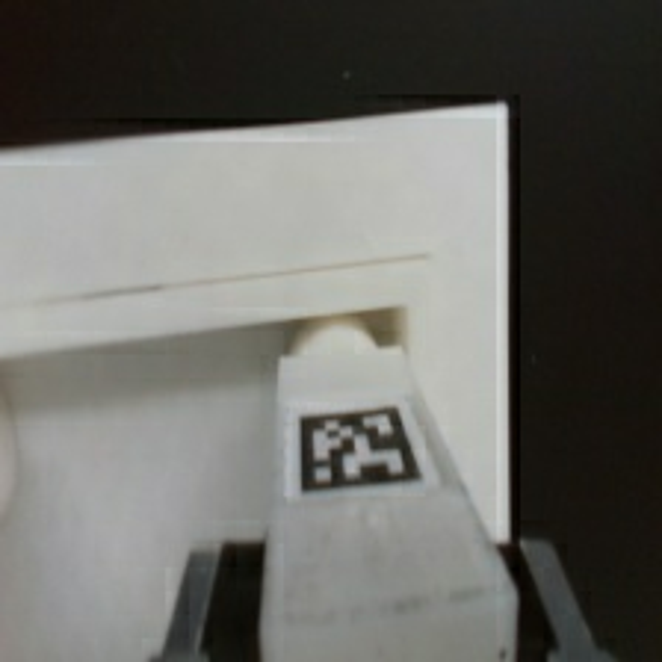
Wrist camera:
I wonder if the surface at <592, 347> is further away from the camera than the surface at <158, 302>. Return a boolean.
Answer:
True
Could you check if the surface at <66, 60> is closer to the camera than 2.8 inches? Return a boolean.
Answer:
False
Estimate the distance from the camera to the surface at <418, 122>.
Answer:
It's about 5 inches away.
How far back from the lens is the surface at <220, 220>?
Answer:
The depth is 5 inches.
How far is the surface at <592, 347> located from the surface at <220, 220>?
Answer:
approx 5 inches
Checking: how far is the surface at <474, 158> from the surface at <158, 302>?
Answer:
3 inches
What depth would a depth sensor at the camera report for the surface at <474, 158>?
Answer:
Looks like 5 inches.
